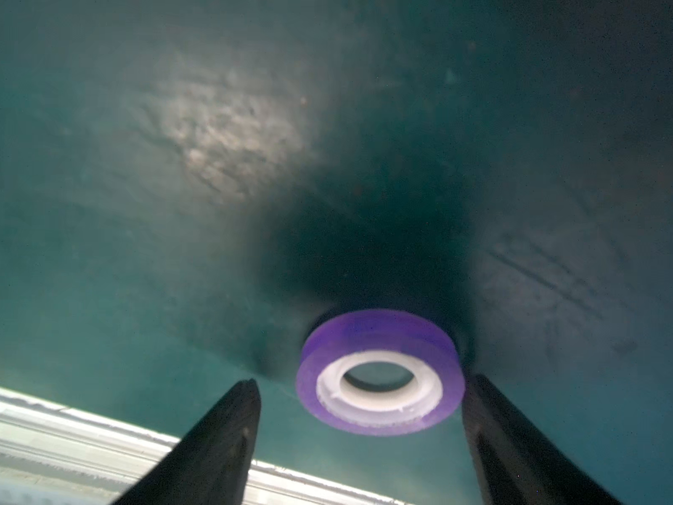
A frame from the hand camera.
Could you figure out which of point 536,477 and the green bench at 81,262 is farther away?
the green bench at 81,262

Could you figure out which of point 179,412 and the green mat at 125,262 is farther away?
point 179,412

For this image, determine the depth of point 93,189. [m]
0.071 m

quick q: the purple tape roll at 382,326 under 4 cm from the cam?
no

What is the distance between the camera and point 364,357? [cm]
8.4 cm

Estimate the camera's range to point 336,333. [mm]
83 mm

